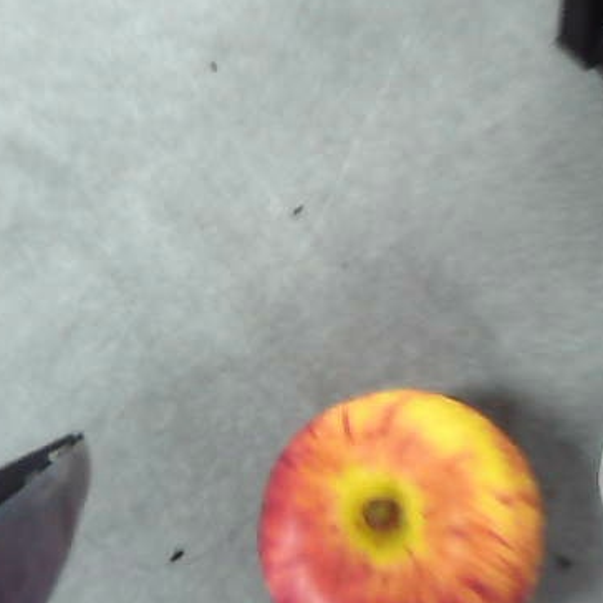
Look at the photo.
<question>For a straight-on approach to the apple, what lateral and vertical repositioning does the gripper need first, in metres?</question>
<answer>0.01 m right, 0.04 m down.</answer>
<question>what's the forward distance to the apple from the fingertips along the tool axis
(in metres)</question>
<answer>0.03 m.</answer>
